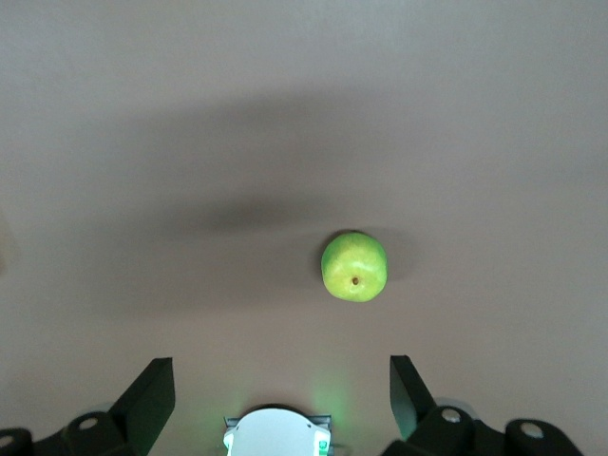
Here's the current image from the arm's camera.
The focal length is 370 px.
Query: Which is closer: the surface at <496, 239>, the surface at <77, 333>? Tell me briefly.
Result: Closer: the surface at <496, 239>
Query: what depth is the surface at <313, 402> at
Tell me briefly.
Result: The surface at <313, 402> sits about 62.0 centimetres away.
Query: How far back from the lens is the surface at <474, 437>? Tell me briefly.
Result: Maybe 9.8 centimetres.
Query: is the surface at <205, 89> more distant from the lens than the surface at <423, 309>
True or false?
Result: False
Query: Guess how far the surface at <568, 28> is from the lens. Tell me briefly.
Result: It's 35.8 centimetres away.
